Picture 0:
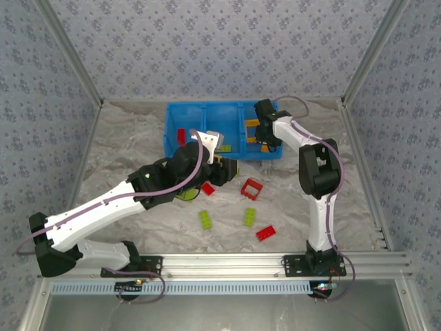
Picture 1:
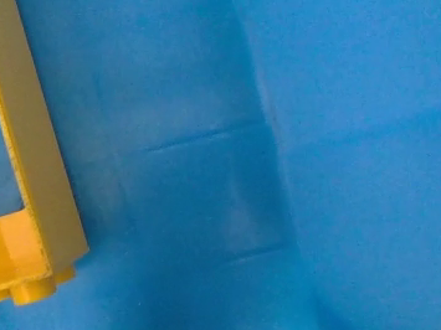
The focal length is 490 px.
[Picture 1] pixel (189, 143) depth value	0.129m
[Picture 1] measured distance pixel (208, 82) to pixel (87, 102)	0.032m
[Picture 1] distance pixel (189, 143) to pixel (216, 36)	0.028m
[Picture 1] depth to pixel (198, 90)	0.129m
